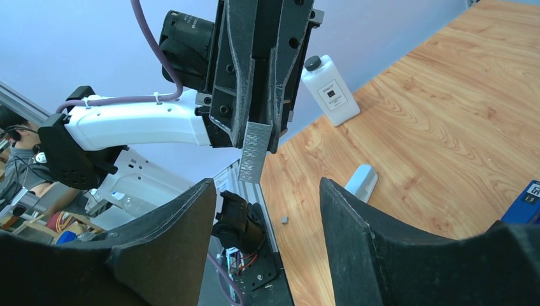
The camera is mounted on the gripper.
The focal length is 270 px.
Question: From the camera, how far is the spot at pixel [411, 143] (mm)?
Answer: 529 millimeters

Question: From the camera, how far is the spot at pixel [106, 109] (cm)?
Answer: 34.7 centimeters

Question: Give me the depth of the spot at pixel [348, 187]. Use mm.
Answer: 494 millimeters

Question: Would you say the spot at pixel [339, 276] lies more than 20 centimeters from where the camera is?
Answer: no

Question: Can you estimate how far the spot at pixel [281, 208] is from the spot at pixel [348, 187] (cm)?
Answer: 18.8 centimeters

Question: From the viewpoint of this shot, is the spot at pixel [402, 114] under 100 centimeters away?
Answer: yes

